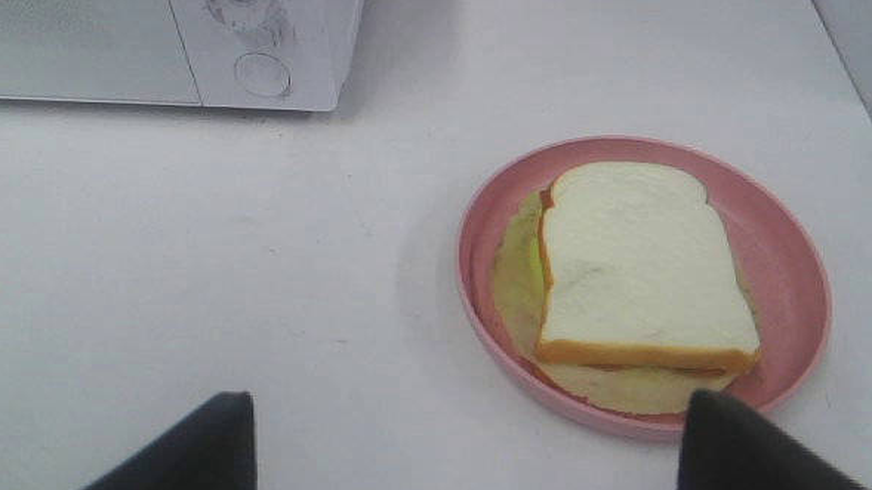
(1) relative position of the round button seen at (261, 74) wrt fingertips in gripper coords
I need it in m.
Solution: left 0.131 / up 0.007 / forward 0.406
(2) Do we move right or left to line up with the pink plate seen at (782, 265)?
Solution: right
(3) Is the white microwave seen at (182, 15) leftward or rightward of the gripper?
Solution: left
